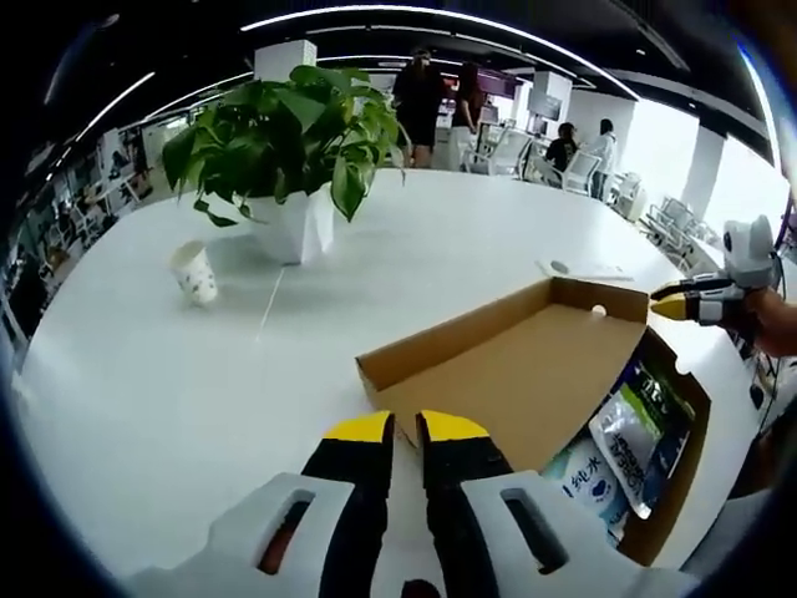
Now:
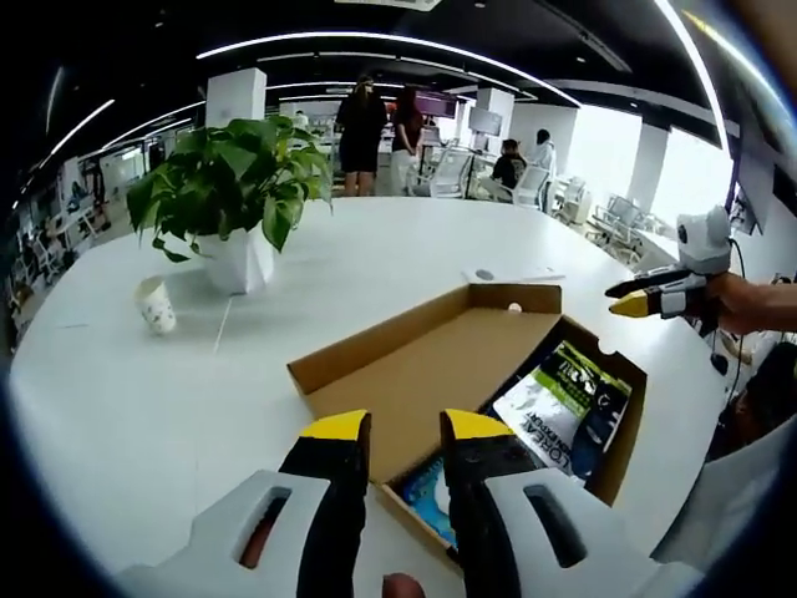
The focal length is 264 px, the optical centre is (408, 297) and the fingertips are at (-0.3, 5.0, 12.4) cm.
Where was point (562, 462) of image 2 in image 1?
[637, 489]
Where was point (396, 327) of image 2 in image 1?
[478, 320]
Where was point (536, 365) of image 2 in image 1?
[623, 381]
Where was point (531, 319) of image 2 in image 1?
[615, 325]
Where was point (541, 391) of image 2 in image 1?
[627, 411]
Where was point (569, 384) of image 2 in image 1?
[650, 404]
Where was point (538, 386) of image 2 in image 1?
[625, 405]
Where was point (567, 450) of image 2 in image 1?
[641, 476]
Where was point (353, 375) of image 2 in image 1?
[428, 373]
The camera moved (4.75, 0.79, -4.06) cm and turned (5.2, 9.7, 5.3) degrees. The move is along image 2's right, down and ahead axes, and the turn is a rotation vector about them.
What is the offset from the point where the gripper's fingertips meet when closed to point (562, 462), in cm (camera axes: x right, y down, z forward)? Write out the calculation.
Same point in image 1: (637, 489)
Lens distortion: too large to triangulate
Estimated depth ≈ 16.0 cm
Right of the camera ≈ 13.0 cm
Down from the camera ≈ 13.9 cm
From the fingertips = (right, down, depth) - fingertips = (13.0, 13.9, 16.0) - (-0.3, 5.0, 12.4) = (13.3, 8.9, 3.6) cm
Between the fingers? no
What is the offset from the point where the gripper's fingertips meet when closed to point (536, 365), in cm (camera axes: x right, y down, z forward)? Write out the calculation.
Same point in image 1: (623, 381)
Lens distortion: too large to triangulate
Estimated depth ≈ 25.5 cm
Right of the camera ≈ 13.9 cm
Down from the camera ≈ 7.4 cm
From the fingertips = (right, down, depth) - fingertips = (13.9, 7.4, 25.5) - (-0.3, 5.0, 12.4) = (14.2, 2.4, 13.1) cm
Between the fingers? no
